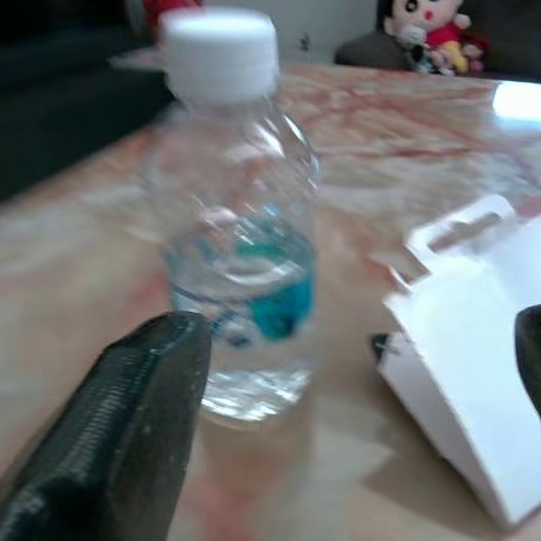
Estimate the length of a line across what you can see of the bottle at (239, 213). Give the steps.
Real size ≈ 4.8 cm
Opposite edges: (158, 212), (311, 215)
Size in the image = √((311 − 158)² + (215 − 212)²) = 153 px
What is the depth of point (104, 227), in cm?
31.9
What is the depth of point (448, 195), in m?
0.365
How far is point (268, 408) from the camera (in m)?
0.196
